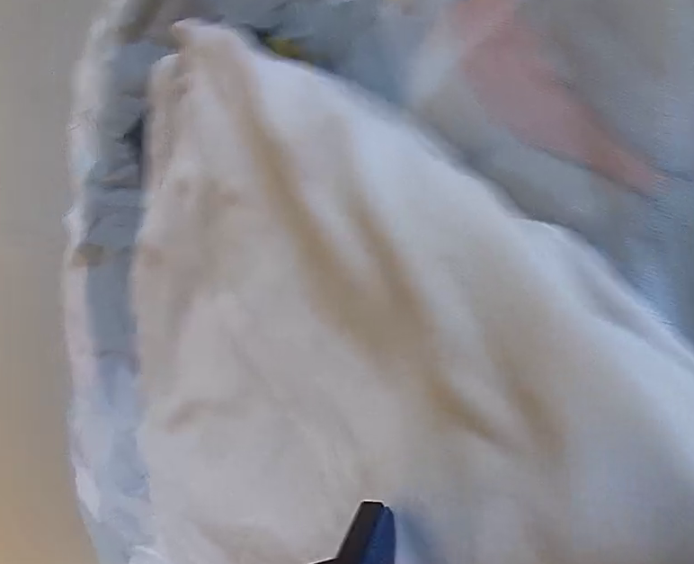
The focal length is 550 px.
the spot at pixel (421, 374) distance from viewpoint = 0.114 m
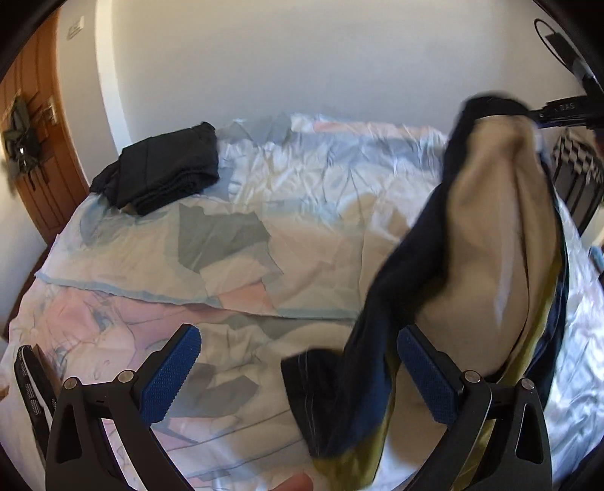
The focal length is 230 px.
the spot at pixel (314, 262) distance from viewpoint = 0.298 m
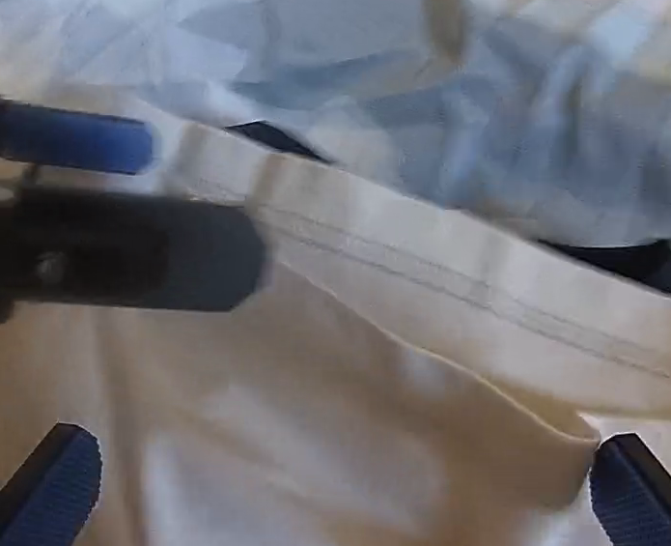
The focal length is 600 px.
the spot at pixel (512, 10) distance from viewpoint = 0.201 m
